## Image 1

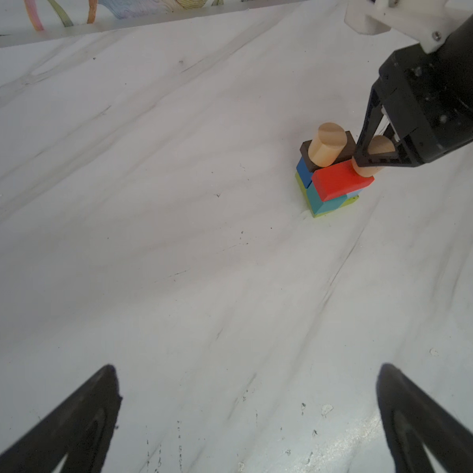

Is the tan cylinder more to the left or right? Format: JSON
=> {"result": "right"}
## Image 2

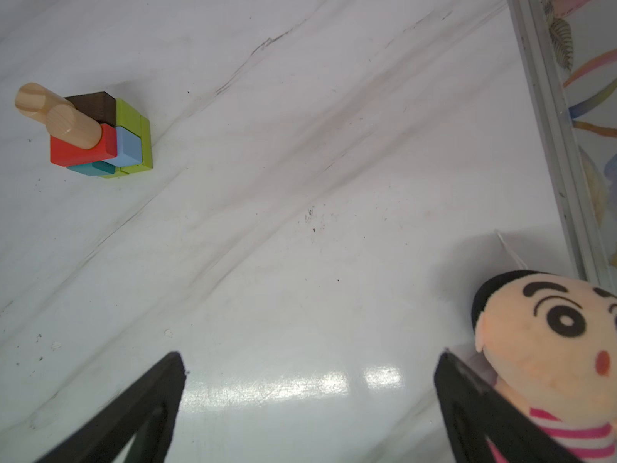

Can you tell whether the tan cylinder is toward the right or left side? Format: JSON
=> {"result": "left"}
